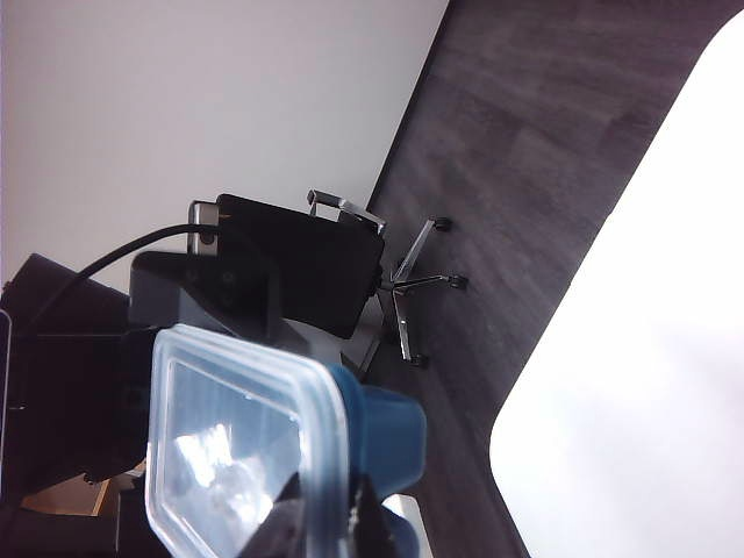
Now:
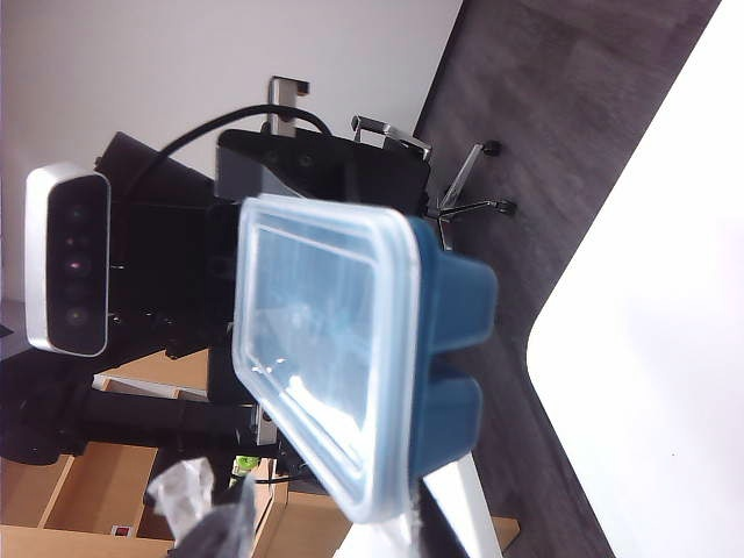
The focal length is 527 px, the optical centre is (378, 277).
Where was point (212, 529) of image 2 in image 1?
on the gripper
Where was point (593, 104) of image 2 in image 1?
[537, 188]
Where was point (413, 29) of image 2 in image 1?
[368, 111]
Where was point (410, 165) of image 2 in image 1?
[364, 240]
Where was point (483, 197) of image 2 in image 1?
[435, 271]
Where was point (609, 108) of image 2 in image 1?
[553, 193]
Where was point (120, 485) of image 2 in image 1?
out of view
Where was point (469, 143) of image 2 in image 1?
[421, 218]
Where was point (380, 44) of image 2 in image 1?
[336, 123]
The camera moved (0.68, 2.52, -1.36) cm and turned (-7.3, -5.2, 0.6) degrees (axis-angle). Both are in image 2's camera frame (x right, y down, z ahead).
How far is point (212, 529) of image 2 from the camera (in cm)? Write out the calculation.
Match in image 1: it moves with the camera, so can't triangulate
Depth ≈ 8.0 cm
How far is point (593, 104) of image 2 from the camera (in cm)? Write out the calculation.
Match in image 1: (537, 188)
Lens distortion: small
Corrected for the turn = (537, 188) rotated by (7.3, 5.2, -0.6) degrees = (595, 111)
Disparity in y = 111 − 104 = 7 px, too small to triangulate
Depth ≈ 177.5 cm
